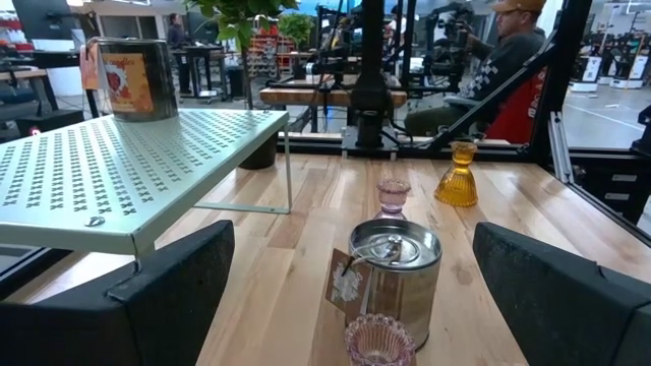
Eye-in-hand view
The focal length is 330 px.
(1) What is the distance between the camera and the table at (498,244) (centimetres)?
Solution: Somewhere near 9.5 cm.
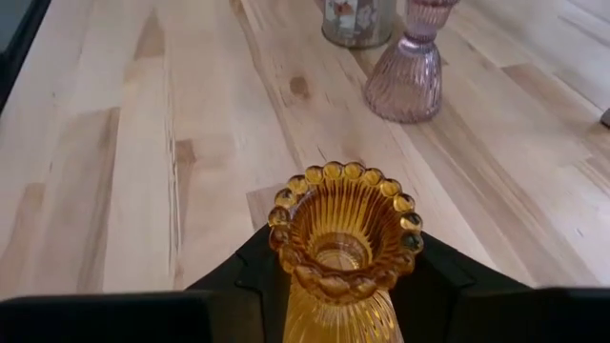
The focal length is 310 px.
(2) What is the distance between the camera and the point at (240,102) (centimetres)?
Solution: Somewhere near 27.0 cm.
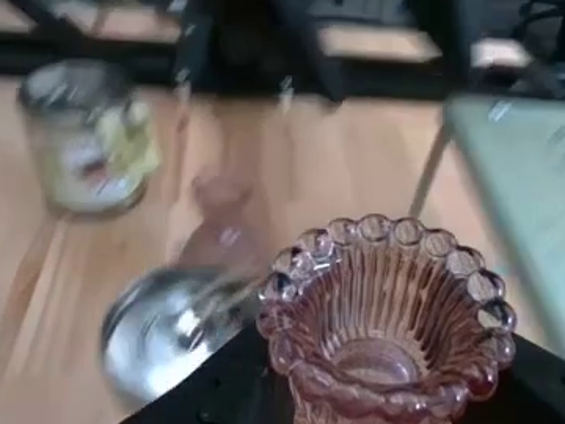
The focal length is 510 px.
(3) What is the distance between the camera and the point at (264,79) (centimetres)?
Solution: Somewhere near 56.2 cm.
